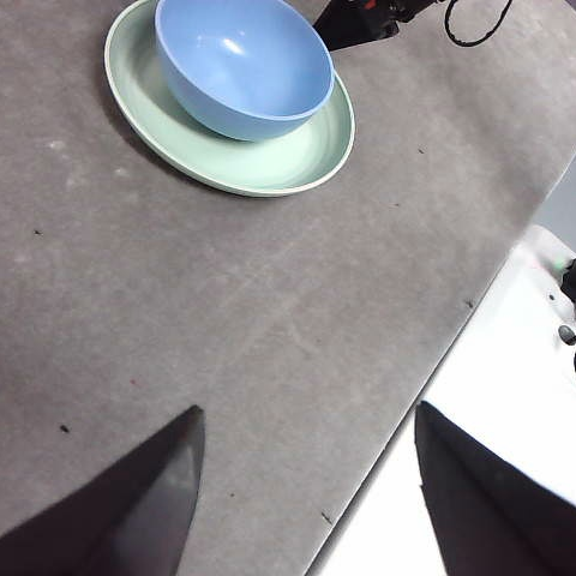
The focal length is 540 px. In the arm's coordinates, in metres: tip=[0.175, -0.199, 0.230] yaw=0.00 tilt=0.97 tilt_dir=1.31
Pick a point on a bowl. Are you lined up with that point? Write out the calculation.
Bowl: pixel (243, 60)
Where the gripper would land if it went straight down: (174, 546)
Error right in the picture ≈ 0.004 m
Error up in the picture ≈ 0.371 m
Picture right, in the arm's axes = (cos(yaw), sin(yaw)) = (cos(0.00), sin(0.00)) = (1.000, 0.000)
Picture up, in the arm's axes = (-sin(yaw), cos(yaw)) = (0.000, 1.000)
Move = error right × picture right + error up × picture up = 0.004 × (1.000, 0.000) + 0.371 × (0.000, 1.000) = (0.004, 0.371) m
Target = tip + move = (0.175, -0.199) + (0.004, 0.371) = (0.179, 0.172) m
Length of the move = √(0.004² + 0.371²) = 0.371 m
Lined up (within 0.02 m)? 0.371 ≥ 0.02, so no
